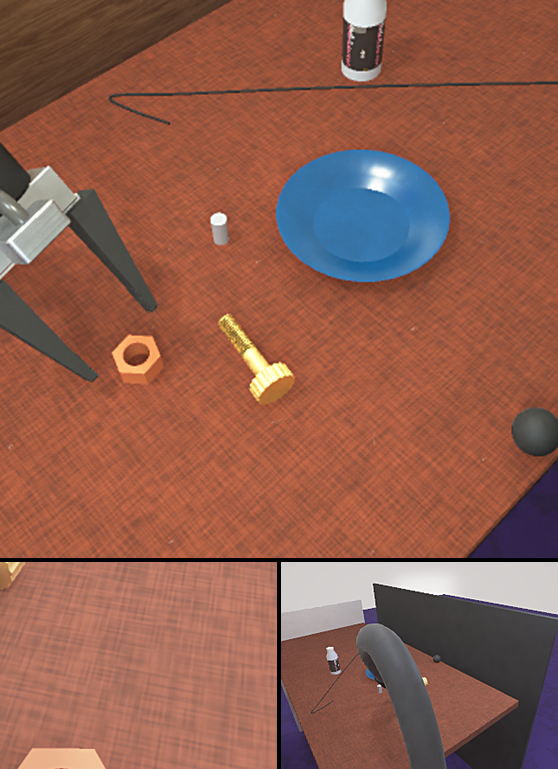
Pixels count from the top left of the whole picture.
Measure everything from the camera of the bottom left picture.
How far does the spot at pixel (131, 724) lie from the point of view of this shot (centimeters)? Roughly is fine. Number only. 19
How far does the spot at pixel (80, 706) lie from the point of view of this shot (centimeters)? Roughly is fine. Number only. 19
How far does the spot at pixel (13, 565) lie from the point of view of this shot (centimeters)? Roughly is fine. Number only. 20
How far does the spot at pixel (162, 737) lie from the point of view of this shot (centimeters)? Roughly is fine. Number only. 18
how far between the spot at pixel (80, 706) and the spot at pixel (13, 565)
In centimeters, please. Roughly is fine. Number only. 7
